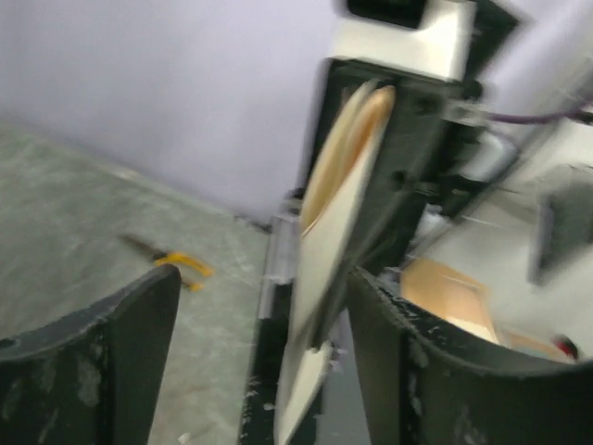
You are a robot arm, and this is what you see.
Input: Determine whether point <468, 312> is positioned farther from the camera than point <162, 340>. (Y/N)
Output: Y
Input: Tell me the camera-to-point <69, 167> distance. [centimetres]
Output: 72.7 cm
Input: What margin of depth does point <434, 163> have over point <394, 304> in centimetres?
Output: 10.5 cm
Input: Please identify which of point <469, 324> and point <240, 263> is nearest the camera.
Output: point <240, 263>
